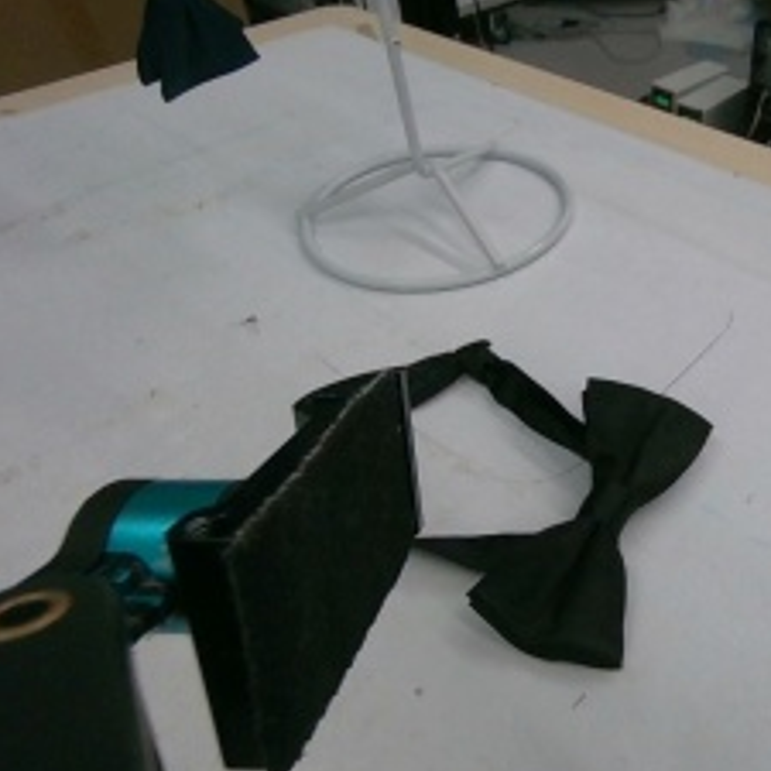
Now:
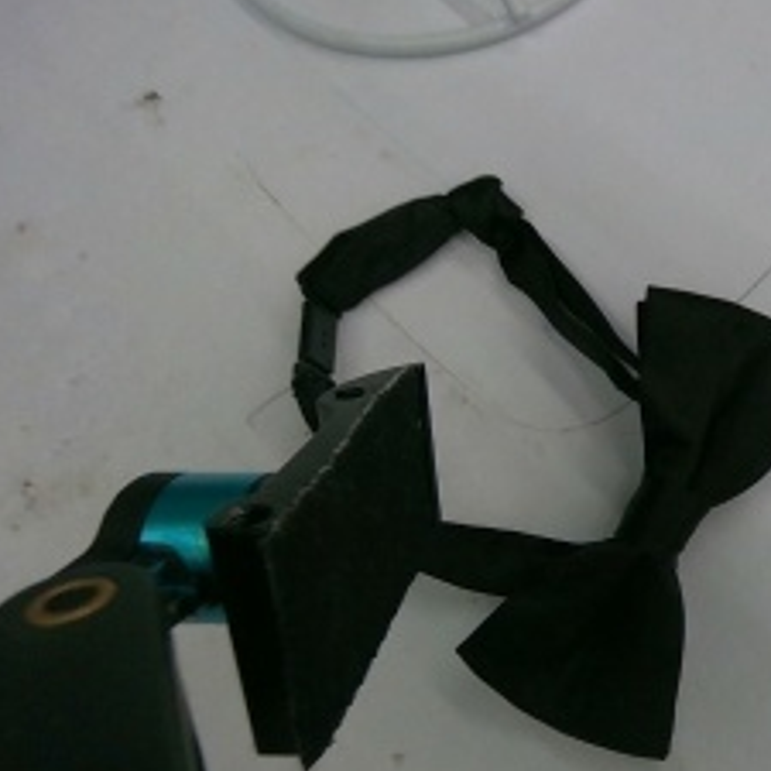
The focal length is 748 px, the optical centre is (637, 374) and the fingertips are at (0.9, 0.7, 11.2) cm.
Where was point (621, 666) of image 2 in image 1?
[583, 596]
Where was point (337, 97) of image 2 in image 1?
[378, 314]
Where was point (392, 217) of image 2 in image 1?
[419, 365]
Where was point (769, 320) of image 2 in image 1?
[668, 398]
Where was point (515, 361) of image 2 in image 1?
[501, 446]
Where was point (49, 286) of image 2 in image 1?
[170, 424]
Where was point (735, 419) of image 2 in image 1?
[649, 447]
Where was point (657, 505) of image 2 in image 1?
[602, 493]
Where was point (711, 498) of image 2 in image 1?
[638, 491]
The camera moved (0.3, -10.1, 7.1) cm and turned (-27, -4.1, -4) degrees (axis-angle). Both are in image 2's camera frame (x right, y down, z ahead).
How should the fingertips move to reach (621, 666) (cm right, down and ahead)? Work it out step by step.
In image 1: (583, 596)
Lens distortion: small
Corrected for the turn = (583, 596) rotated by (27, 4.1, 4) degrees = (636, 233)
Disparity in y = 233 - 666 = -433 px
Pixels from centre = 233 - 374 = -141 px
Depth = (focal length * move down - pixels from centre * move ahead) / disparity = (748 * (-10.1) - (-141) * 7.1) / (-433) = (-7554.8 - (-1001.1)) / (-433) = -6553.7 / (-433) = 15.1 cm
Right of the camera = (x - centre x) * depth / focal length = (621 - 637) * 15.1 / 748 = -0.3 cm
Down from the camera = (y - centre y) * depth / focal length = (666 - 374) * 15.1 / 748 = 5.9 cm
Offset = (right, down, depth) - fingertips = (-0.3, 5.9, 15.1) - (0.9, 0.7, 11.2) = (-1.2, 5.2, 3.9) cm
Is that point where the fingertips would close? no
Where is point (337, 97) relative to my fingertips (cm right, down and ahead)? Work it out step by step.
In image 1: (378, 314)
Lens distortion: small
Corrected for the turn = (378, 314) rotated by (27, 4.1, 4) degrees = (417, -100)
Disparity in y = -100 - 97 = -197 px
Pixels from centre = -100 - 374 = -474 px
Depth = (focal length * move down - pixels from centre * move ahead) / disparity = (748 * (-10.1) - (-474) * 7.1) / (-197) = (-7554.8 - (-3365.4)) / (-197) = -4189.4 / (-197) = 21.3 cm
Right of the camera = (x - centre x) * depth / focal length = (337 - 637) * 21.3 / 748 = -8.5 cm
Down from the camera = (y - centre y) * depth / focal length = (97 - 374) * 21.3 / 748 = -7.9 cm
Offset = (right, down, depth) - fingertips = (-8.5, -7.9, 21.3) - (0.9, 0.7, 11.2) = (-9.4, -8.6, 10.1) cm
Is that point where the fingertips would close? no
